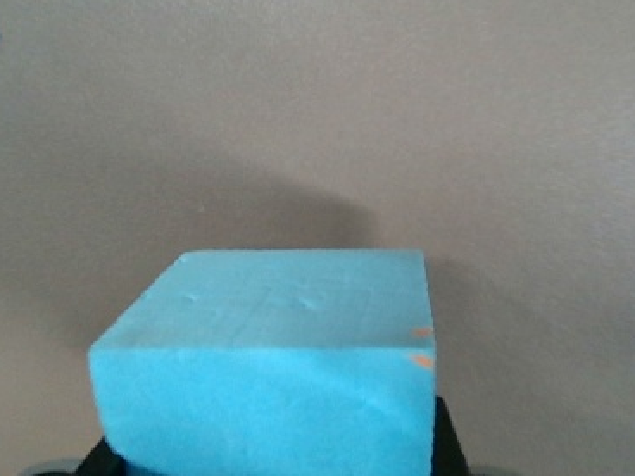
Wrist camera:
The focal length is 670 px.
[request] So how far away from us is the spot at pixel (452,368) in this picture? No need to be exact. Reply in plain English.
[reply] 8 inches.
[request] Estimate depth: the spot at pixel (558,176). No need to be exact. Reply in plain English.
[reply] 7 inches, roughly.
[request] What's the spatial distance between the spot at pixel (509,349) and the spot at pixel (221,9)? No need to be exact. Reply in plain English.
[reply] Roughly 5 inches.
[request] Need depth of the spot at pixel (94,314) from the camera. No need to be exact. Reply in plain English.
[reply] Maybe 8 inches.
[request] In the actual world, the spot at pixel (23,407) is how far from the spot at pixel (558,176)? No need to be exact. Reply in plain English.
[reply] ~7 inches
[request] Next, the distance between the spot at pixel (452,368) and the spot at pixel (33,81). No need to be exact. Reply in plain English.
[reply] Around 6 inches, point to point.
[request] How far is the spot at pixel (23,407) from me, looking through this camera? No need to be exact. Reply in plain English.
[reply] Roughly 9 inches from the viewpoint.
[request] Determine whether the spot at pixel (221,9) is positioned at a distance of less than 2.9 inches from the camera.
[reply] No.
